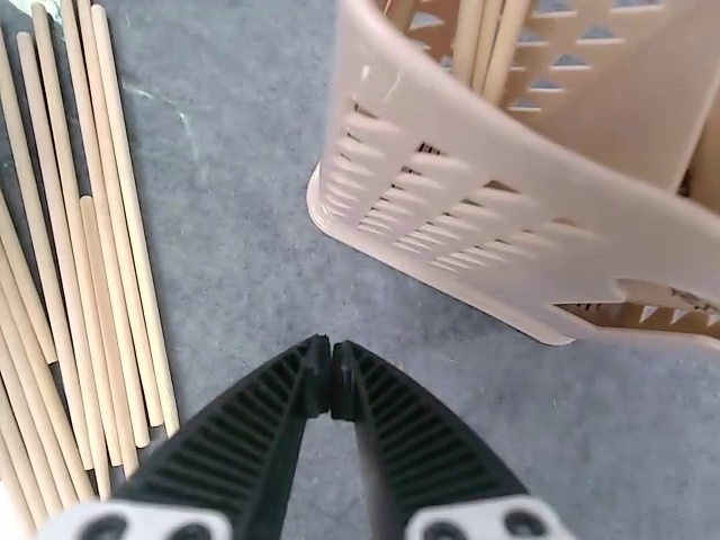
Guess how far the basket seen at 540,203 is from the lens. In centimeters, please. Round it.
10cm.
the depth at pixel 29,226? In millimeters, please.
208mm.
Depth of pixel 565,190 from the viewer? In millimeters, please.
89mm.
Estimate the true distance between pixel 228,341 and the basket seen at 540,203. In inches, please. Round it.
6in.
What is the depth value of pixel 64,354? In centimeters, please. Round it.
20cm.
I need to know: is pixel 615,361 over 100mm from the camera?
Yes.
